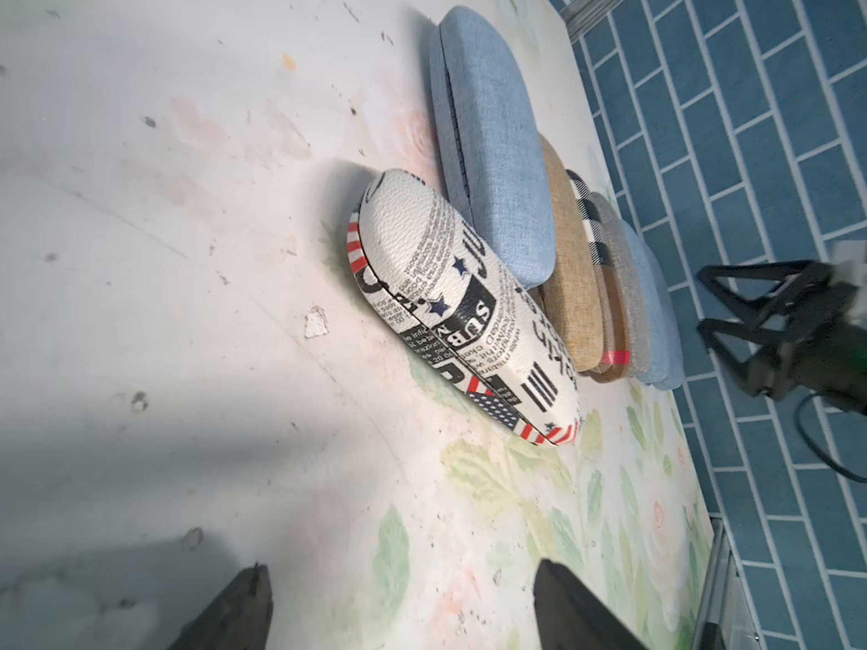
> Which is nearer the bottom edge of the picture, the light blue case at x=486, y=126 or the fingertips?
the fingertips
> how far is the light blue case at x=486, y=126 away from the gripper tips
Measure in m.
0.198
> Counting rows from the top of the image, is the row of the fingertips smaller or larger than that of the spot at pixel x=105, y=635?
smaller
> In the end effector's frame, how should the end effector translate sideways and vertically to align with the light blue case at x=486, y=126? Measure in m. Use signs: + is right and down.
(0.045, -0.101)
